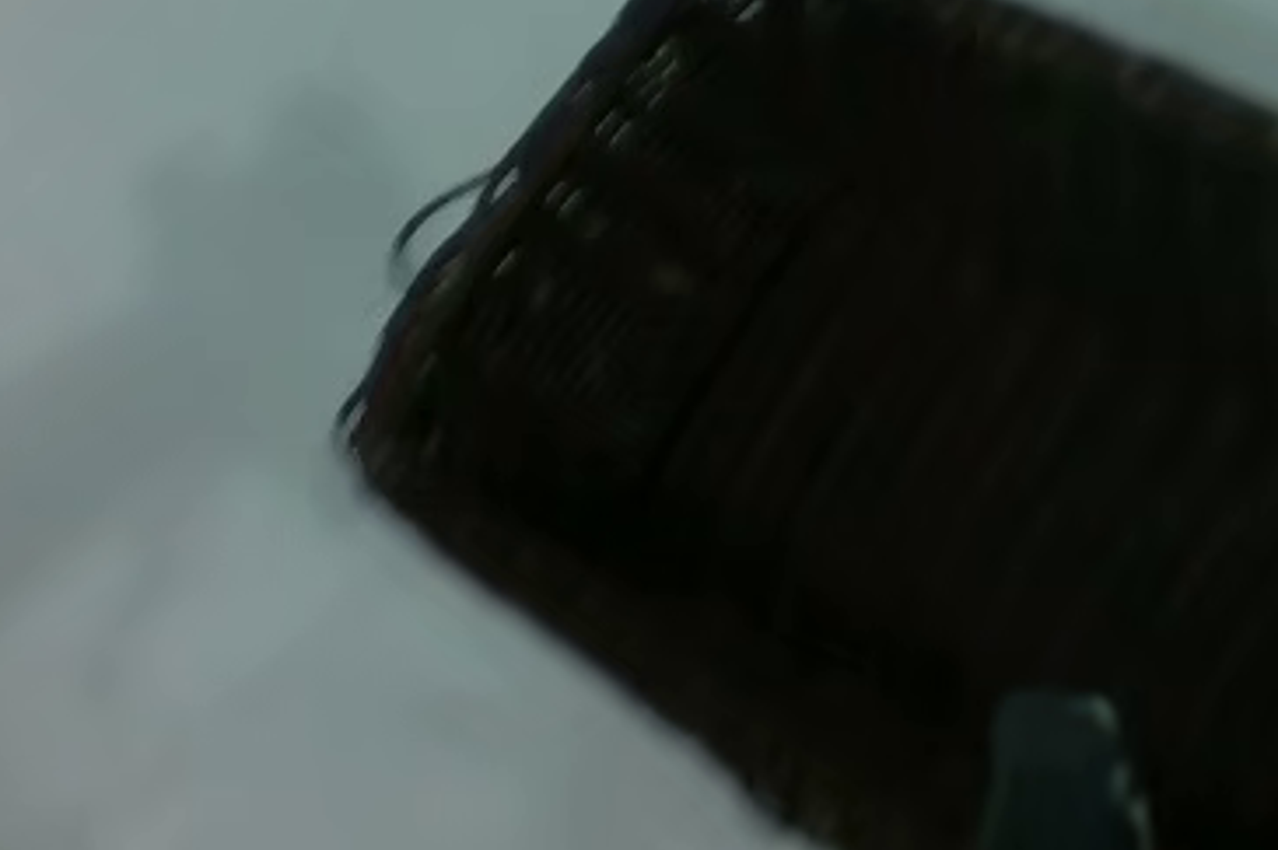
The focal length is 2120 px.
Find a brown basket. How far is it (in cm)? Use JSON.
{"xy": [901, 358], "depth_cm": 66.5}
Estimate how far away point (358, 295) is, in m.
0.77
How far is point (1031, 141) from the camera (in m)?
0.61
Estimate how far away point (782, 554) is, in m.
0.65
